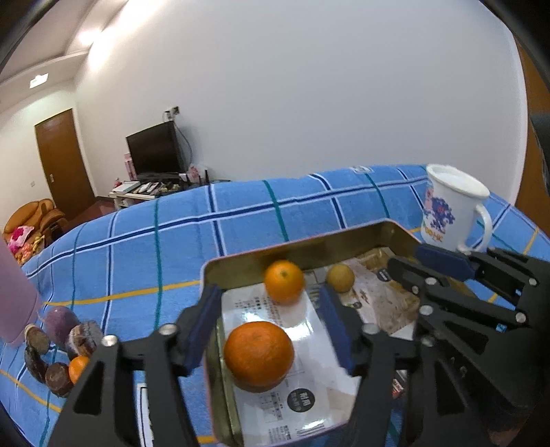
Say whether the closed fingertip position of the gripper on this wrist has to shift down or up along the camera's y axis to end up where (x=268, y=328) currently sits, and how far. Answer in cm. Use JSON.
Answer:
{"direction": "down", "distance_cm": 2.7}

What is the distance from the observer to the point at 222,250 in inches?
9.44

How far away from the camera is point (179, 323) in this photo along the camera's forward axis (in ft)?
0.263

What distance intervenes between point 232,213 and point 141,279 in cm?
14.0

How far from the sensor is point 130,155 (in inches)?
66.49

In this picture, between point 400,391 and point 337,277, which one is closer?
point 400,391

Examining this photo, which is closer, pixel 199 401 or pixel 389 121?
pixel 199 401

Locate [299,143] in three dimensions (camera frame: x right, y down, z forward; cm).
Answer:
(17.9, -54.3, 115.1)

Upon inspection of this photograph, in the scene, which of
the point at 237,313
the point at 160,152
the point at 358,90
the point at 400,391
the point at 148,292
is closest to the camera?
the point at 400,391

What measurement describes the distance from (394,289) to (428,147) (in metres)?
1.071

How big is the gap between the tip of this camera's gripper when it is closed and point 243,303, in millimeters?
69

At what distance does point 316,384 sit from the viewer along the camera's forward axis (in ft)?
0.394

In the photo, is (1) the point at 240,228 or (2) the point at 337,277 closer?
(2) the point at 337,277

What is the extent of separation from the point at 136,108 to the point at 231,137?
1.267 m

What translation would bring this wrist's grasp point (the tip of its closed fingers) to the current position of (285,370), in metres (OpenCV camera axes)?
(0.011, 0.052, -0.015)

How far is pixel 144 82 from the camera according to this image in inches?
51.81

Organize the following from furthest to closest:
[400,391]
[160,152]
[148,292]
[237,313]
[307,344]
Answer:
[160,152] → [148,292] → [237,313] → [307,344] → [400,391]

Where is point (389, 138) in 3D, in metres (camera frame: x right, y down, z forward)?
(0.632, -0.508, 0.892)

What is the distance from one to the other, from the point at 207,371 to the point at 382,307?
15.5 centimetres

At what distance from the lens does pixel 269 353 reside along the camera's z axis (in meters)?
0.114

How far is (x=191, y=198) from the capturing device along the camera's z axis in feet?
0.865

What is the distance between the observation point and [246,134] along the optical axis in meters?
1.263

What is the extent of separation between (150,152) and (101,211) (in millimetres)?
2159

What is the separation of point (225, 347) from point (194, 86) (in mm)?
1667

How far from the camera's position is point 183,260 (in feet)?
0.754

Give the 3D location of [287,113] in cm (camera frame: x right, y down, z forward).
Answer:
(10.8, -70.8, 107.2)

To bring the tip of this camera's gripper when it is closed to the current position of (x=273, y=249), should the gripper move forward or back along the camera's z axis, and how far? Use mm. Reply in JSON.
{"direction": "forward", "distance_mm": 54}
